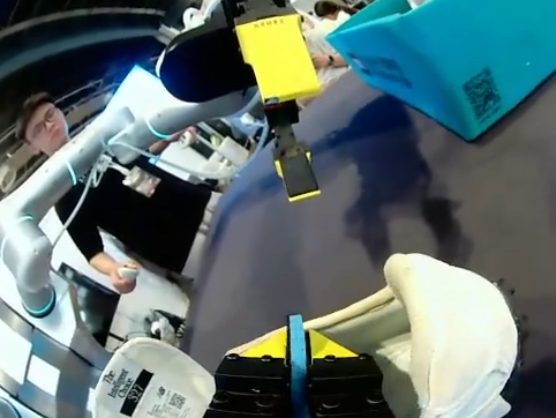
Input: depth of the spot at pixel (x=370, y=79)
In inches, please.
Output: 15.3 in
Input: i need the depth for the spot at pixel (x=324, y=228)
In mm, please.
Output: 300 mm
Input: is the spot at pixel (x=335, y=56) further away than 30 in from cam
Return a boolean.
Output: True
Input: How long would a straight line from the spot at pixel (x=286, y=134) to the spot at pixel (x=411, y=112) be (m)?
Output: 0.220 m
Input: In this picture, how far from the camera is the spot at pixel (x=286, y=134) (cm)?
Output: 18.6 cm
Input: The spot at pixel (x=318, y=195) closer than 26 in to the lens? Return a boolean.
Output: True
